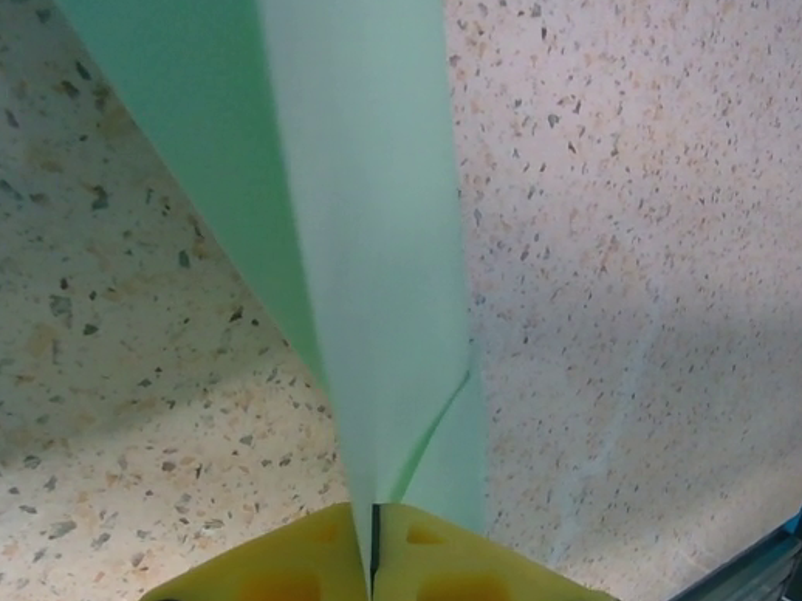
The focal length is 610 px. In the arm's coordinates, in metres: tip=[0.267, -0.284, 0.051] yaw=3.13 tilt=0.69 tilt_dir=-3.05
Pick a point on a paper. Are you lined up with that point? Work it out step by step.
Paper: pixel (277, 67)
Spot straight below the gripper: (245, 419)
Offset right in the image ≈ 0.011 m
Offset up in the image ≈ 0.066 m
Image right, in the arm's axes = (cos(yaw), sin(yaw)) = (cos(3.13), sin(3.13)) = (-1.000, 0.012)
Image up, in the arm's axes = (-sin(yaw), cos(yaw)) = (-0.012, -1.000)
Move = offset right · image right + offset up · image up = 0.011 · (-1.000, 0.012) + 0.066 · (-0.012, -1.000) = (-0.012, -0.066) m
New position = tip + move = (0.267, -0.284) + (-0.012, -0.066) = (0.255, -0.350) m
Distance to move = √((-0.012)² + (-0.066)²) = 0.067 m
Lined up (within 0.02 m)? 0.067 ≥ 0.02, so no
